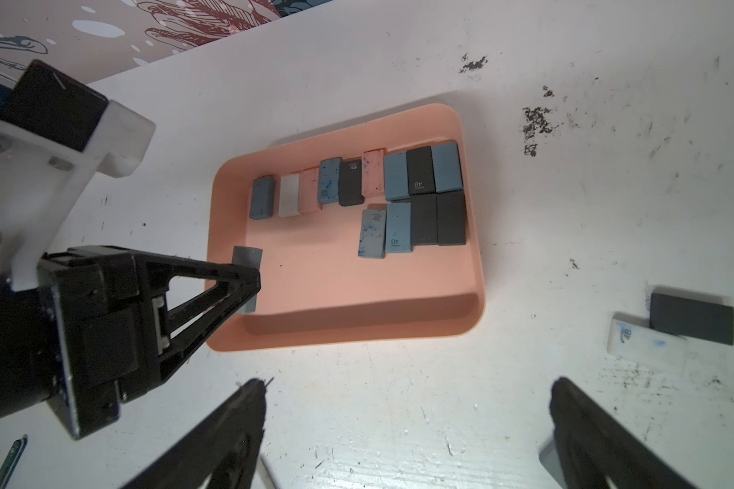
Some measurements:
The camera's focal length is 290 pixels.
For the fingertips to be even with the black eraser at pixel column 685, row 316, the arm must advance 4 in.
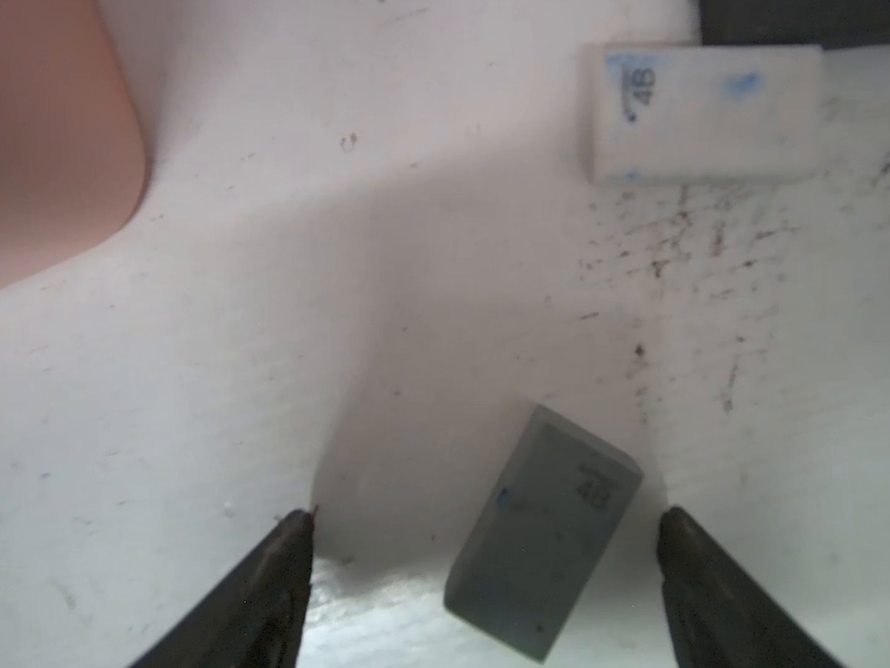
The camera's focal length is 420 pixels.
For the fingertips to be even with the white eraser at pixel column 698, row 113, the arm must advance 1 in.
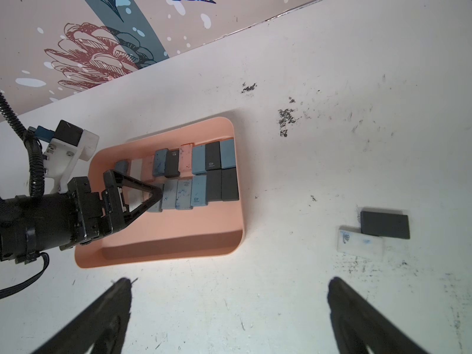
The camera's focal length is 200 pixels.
For the fingertips to be even with the pink eraser at pixel column 185, row 159, the arm must advance 10 in.
